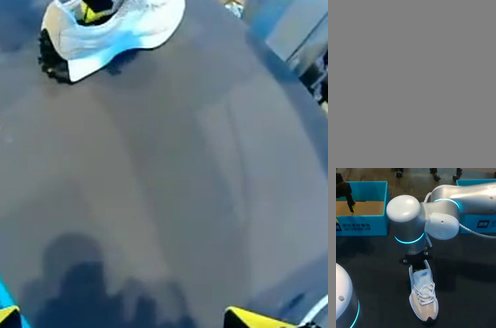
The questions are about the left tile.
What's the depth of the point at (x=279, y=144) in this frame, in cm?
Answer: 45.0cm
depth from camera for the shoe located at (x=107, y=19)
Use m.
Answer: 0.354m
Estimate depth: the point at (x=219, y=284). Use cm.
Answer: 33.6cm
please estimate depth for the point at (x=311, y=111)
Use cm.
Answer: 51.1cm
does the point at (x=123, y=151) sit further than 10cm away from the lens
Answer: yes
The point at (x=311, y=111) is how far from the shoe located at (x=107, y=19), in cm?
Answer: 41.3cm
